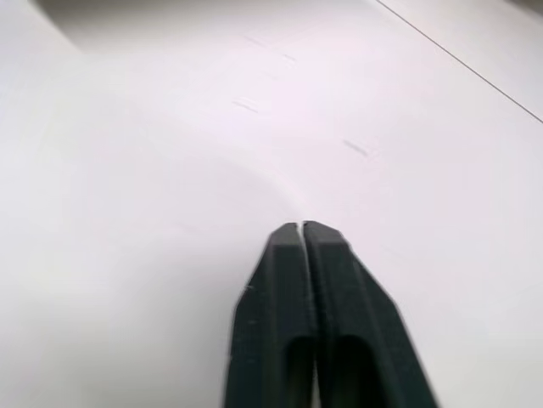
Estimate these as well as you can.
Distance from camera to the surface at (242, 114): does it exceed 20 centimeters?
No.
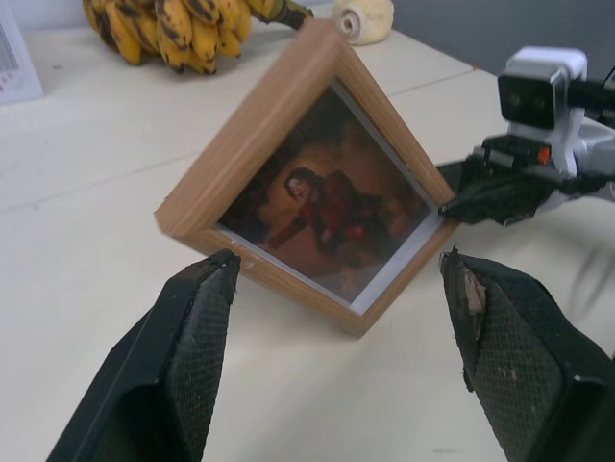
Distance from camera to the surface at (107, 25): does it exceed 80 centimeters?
No.
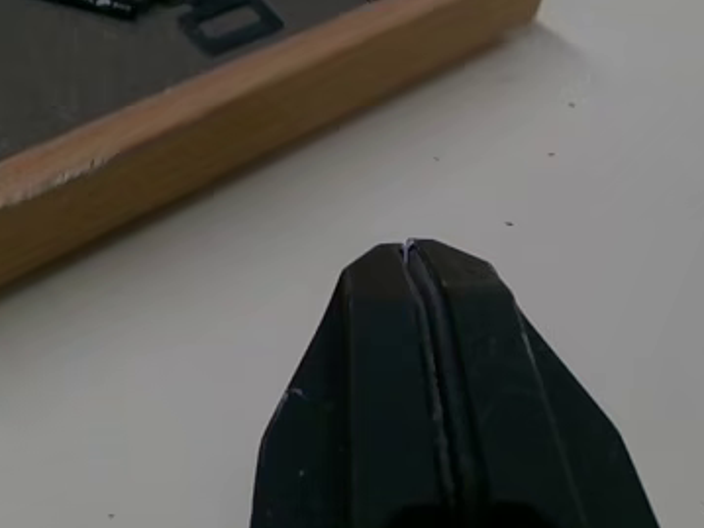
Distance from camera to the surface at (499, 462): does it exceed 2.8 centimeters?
Yes.
